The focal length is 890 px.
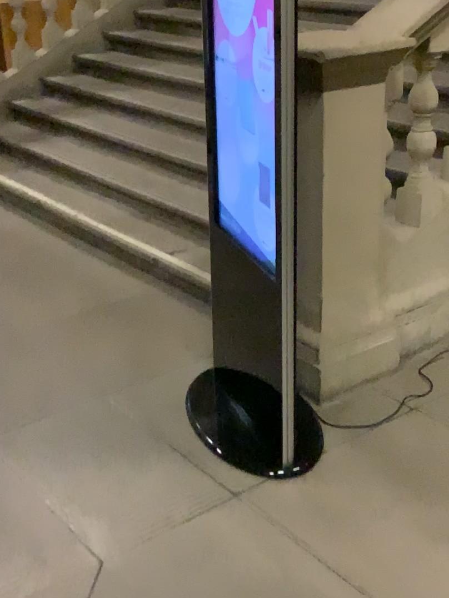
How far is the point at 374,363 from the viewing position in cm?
349

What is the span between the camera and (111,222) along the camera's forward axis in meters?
4.91

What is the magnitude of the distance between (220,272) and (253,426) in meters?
0.66

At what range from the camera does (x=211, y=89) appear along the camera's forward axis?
3074mm

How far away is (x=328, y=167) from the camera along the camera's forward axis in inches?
120

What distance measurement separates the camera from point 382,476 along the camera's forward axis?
288cm

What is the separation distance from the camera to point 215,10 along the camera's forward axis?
303 cm

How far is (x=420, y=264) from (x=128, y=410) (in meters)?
1.33

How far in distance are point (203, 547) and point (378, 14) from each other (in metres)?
1.92

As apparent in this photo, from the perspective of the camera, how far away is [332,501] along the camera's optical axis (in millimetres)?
2767

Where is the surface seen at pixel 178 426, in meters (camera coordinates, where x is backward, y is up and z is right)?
(-3.21, -0.46, -0.16)

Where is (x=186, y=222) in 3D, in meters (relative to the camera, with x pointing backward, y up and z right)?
(-4.85, 0.42, -0.21)

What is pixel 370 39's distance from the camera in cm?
298

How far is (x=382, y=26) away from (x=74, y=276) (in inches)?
85.0

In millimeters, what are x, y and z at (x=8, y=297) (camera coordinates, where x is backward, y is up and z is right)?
(-4341, 9, -1051)

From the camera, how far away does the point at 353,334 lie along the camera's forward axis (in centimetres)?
338
